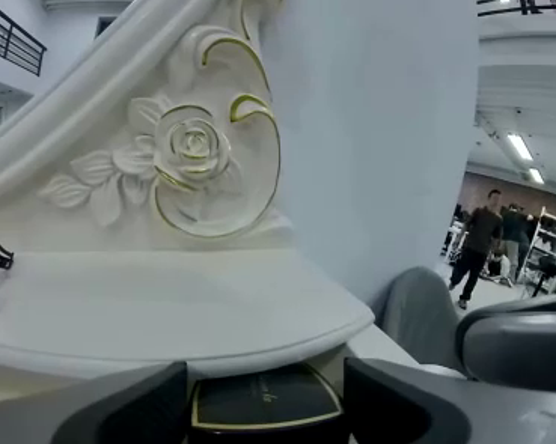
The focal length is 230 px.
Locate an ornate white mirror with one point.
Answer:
(64, 53)

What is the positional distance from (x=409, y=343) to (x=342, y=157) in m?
0.401

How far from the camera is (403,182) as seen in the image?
0.379 m

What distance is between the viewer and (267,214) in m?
0.234

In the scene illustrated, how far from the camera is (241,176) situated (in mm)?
215

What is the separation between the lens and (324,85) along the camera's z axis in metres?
0.270

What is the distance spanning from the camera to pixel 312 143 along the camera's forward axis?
0.930 ft

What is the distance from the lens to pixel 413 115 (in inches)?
13.87

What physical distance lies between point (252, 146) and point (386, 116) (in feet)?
0.791

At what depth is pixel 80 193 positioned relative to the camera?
159 millimetres

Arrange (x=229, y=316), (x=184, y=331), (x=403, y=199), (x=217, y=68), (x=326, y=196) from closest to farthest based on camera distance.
(x=184, y=331) < (x=229, y=316) < (x=217, y=68) < (x=326, y=196) < (x=403, y=199)

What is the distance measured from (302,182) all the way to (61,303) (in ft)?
0.886

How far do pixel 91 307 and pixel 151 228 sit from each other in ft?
0.306

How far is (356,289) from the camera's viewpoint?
0.393 m

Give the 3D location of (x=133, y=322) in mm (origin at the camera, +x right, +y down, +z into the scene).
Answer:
(-85, 57, 111)

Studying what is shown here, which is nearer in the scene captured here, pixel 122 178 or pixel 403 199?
pixel 122 178

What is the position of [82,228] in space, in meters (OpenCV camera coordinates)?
(-0.174, 0.000, 0.165)

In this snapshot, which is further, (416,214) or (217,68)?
(416,214)
